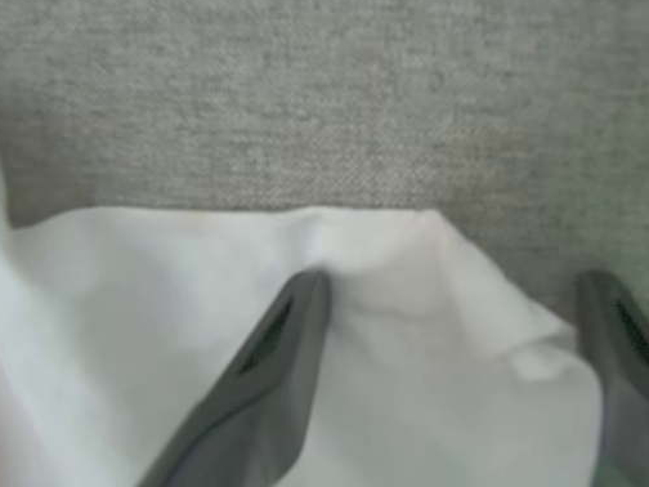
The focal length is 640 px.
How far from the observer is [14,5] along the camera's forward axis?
11.0 centimetres

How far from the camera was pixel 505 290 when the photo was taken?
87 mm

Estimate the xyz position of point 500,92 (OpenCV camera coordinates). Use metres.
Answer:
(0.025, -0.022, 0.088)

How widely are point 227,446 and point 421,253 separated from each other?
0.04 meters

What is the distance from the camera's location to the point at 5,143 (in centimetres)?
11.3

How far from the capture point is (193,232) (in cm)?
10.3

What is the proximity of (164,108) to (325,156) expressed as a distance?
0.03 metres

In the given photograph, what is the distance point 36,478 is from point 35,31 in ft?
0.23

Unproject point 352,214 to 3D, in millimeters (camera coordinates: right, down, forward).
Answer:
(4, -4, 96)

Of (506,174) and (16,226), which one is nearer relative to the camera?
(506,174)

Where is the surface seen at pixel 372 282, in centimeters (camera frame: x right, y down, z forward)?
(0.7, 0.6, 9.4)

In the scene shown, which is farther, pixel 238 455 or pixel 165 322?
pixel 165 322

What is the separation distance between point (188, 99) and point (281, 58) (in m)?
0.02

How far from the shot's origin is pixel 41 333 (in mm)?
100

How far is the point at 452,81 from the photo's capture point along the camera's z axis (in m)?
0.09

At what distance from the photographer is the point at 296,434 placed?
0.09 m

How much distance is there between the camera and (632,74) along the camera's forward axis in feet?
0.27

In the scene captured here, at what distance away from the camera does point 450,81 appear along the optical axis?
0.09 metres

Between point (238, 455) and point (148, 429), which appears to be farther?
point (148, 429)

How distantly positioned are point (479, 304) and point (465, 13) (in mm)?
42
